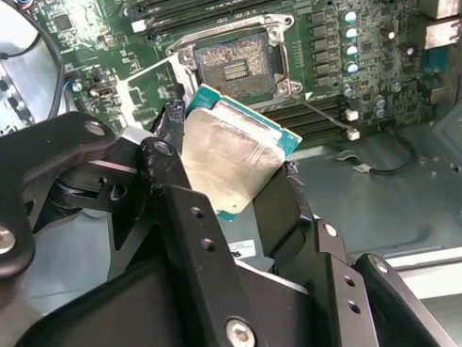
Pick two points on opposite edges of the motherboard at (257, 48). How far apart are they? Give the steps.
Actual span ≈ 30.3 cm
Edge pixels: (61, 48), (450, 48)
Span in the image = 450 - 61 = 389 px
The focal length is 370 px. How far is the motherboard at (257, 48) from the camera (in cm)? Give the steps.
Distance from the camera = focal length * actual span / span in the image = 370 * 30.3 / 389 = 28.8 cm
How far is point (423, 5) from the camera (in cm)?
26.7
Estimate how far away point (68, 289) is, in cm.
28.5
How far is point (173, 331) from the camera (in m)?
0.065
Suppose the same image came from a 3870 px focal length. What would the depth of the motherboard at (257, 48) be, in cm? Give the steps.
Distance from the camera = focal length * actual span / span in the image = 3870 * 30.3 / 389 = 301.4 cm
